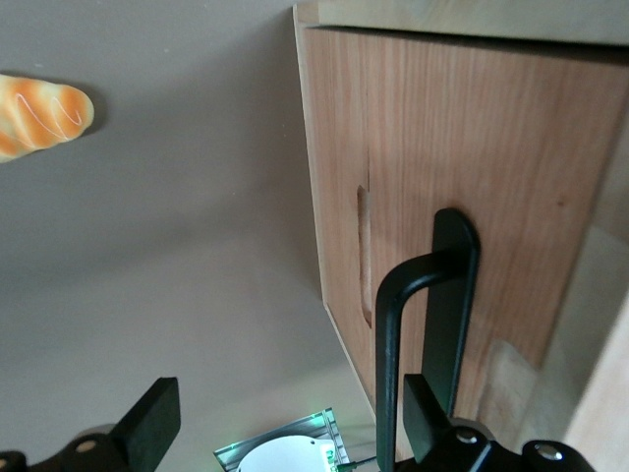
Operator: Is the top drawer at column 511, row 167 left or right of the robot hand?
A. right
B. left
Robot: A
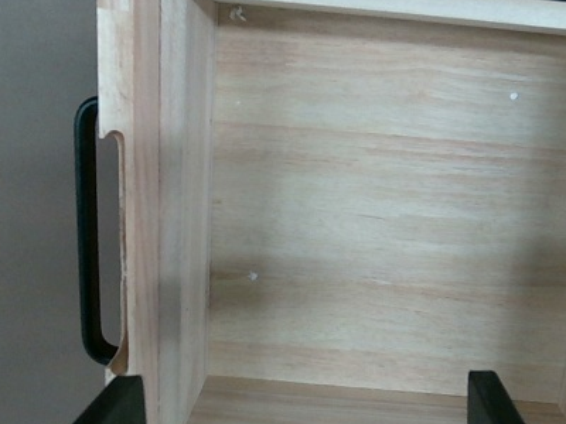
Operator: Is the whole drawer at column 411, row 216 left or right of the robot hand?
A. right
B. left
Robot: A
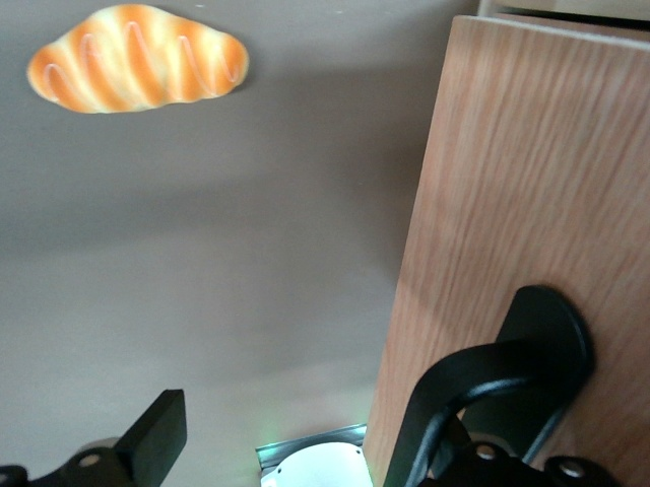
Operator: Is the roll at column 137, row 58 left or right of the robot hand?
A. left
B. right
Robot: A
